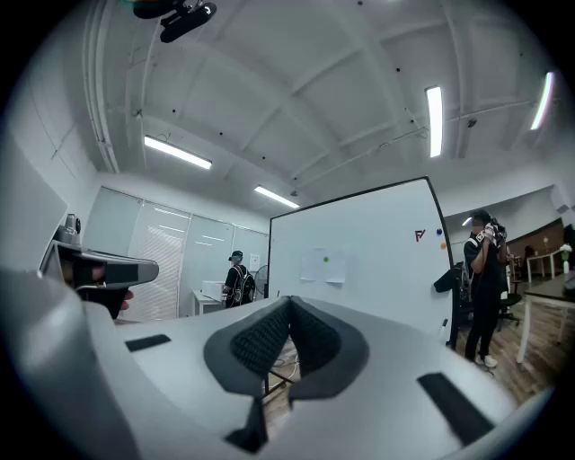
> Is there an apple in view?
no
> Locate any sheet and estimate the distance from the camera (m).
(323, 267), 0.84 m
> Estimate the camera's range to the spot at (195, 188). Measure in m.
It's roughly 3.10 m from the lens.
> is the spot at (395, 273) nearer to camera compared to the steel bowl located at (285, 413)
I can't see the steel bowl here.
